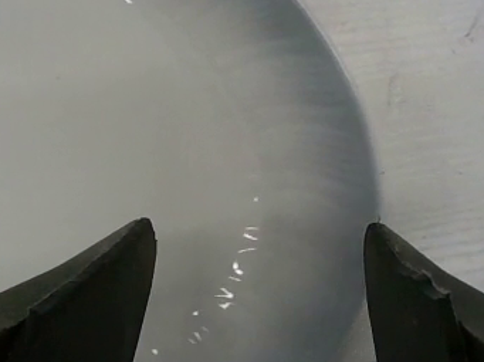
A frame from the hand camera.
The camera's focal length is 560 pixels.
Operator check: the white oval plate at [66, 60] left or right of TCP? left
What's the remaining forward stroke to the white oval plate at [66, 60], in centimetres? Digits only. 7
